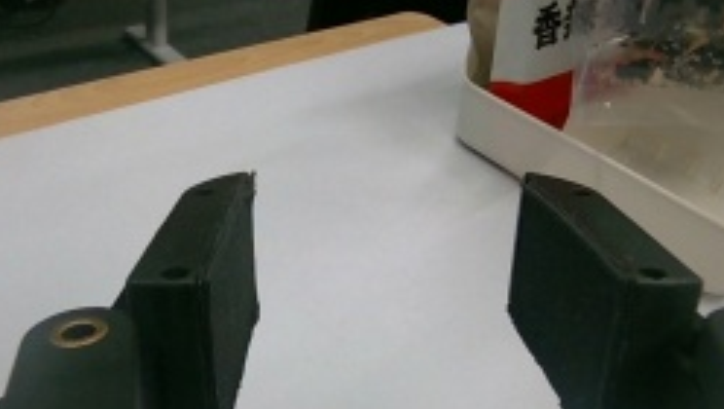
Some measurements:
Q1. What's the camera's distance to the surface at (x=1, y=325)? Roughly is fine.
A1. 0.27 meters

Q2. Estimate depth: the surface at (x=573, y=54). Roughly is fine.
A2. 0.42 meters

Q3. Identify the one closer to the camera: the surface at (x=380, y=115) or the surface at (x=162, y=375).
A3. the surface at (x=162, y=375)

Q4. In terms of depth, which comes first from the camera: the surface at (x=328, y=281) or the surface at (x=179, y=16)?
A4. the surface at (x=328, y=281)

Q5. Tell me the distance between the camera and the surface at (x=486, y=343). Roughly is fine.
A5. 0.31 meters

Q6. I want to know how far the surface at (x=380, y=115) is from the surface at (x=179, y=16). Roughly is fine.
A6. 1.88 meters

